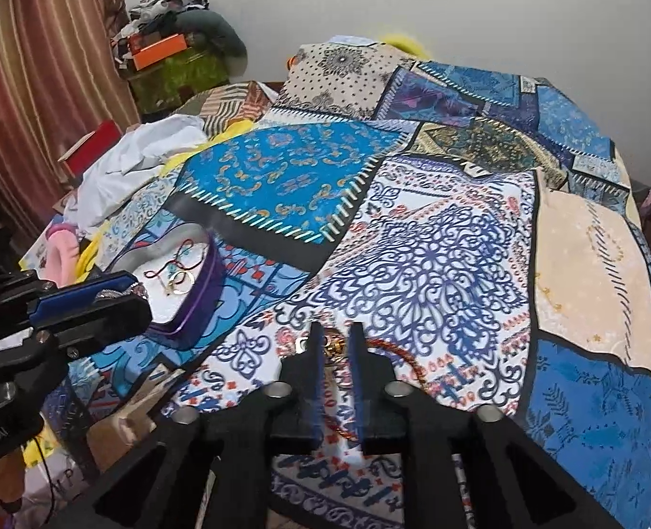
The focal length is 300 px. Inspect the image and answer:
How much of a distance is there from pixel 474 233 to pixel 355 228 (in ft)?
0.352

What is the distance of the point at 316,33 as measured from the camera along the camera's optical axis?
116.3 centimetres

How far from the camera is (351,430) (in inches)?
4.79

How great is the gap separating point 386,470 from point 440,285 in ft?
0.344

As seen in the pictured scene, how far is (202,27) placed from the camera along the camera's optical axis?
106.5cm

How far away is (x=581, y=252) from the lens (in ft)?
0.632

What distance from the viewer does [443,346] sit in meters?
0.142

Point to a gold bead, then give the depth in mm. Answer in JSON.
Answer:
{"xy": [333, 347], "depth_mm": 152}

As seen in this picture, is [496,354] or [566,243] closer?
[496,354]

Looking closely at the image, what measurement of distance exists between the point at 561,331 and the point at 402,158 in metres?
0.232

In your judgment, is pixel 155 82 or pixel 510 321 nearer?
pixel 510 321

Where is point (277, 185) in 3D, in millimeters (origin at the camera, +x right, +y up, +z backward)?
(-50, 82, -297)

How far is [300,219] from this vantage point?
0.270 metres

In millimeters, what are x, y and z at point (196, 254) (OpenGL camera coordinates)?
(-102, 8, -218)

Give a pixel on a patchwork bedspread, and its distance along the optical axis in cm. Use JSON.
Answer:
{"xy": [435, 249], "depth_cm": 17.6}

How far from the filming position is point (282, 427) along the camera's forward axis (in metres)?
0.069

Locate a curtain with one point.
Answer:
[29,62]

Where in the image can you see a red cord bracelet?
(407, 359)

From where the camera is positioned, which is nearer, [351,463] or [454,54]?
[351,463]

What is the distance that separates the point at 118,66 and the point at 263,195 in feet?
5.657

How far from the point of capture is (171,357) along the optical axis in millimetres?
188
